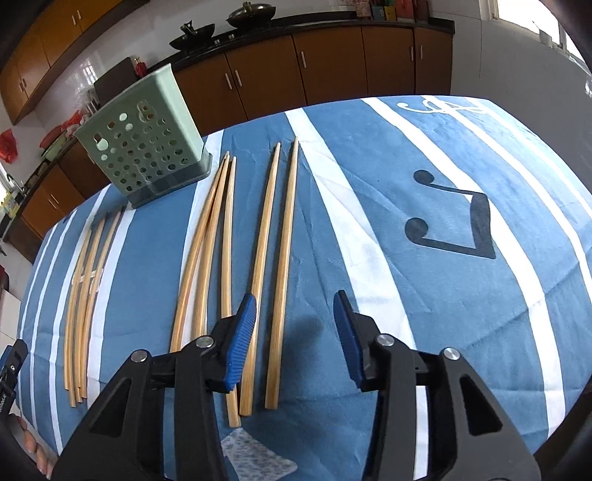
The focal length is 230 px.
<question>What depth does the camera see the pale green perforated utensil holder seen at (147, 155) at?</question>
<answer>8.1 inches or so.</answer>
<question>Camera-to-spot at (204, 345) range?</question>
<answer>Looks like 2.9 inches.</answer>
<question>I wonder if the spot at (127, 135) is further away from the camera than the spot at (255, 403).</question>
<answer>Yep</answer>
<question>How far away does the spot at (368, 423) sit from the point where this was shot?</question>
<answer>It's about 3.6 inches away.</answer>
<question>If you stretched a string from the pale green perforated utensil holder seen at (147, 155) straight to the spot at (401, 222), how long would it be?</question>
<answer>About 10.5 inches apart.</answer>
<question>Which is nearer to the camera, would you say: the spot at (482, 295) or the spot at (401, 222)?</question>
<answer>It looks like the spot at (482, 295) is nearer.</answer>
